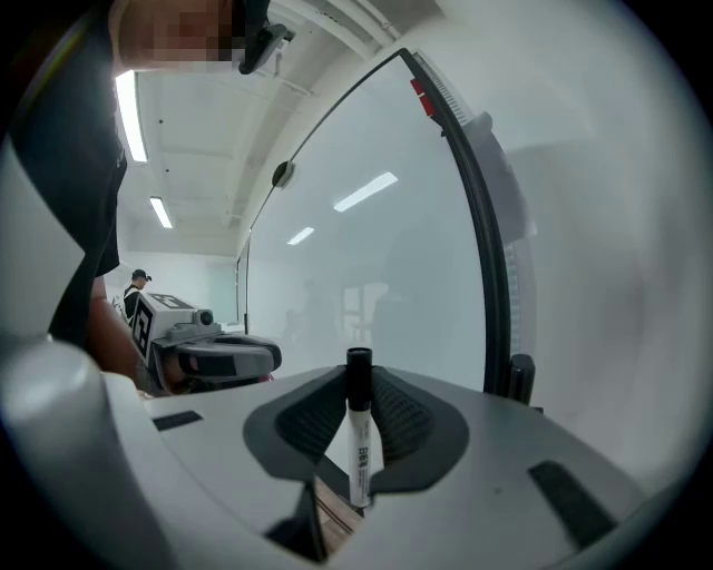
(1) distance camera the spot at (437, 170)
[inches] Digits only.
Solution: 6
(2) Does the spot at (352, 213) lie farther from the camera than the spot at (449, 248)?
Solution: Yes.
(3) which one closer to camera, the spot at (375, 290) or the spot at (453, 180)?
Solution: spot at (453, 180)
(4) what depth is the spot at (480, 332) at
[inches] Digits only.
Solution: 5
(5) Estimate how far from the lens the spot at (478, 156) is. [inches] Digits only.
Solution: 5
